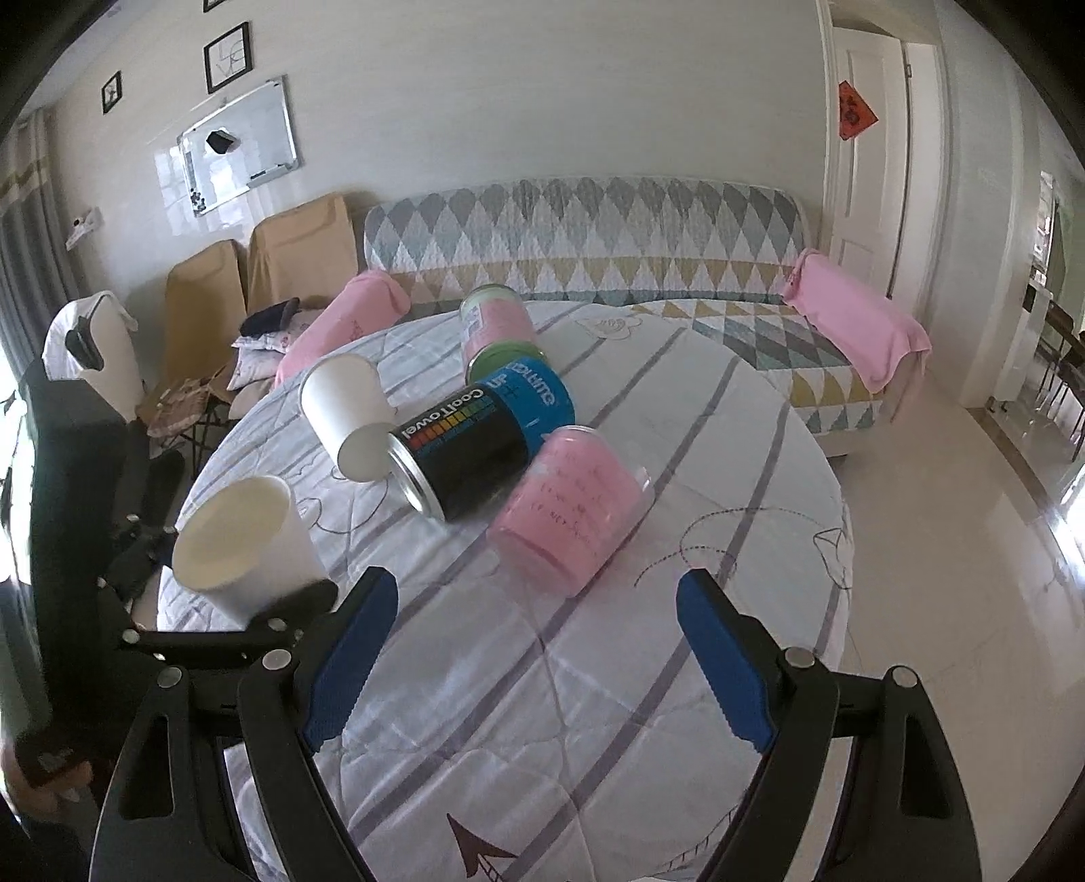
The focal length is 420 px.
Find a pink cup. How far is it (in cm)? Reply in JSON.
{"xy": [578, 501], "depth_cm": 19.0}
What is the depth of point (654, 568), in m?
0.214
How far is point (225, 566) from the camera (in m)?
0.131
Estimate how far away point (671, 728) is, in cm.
15.1
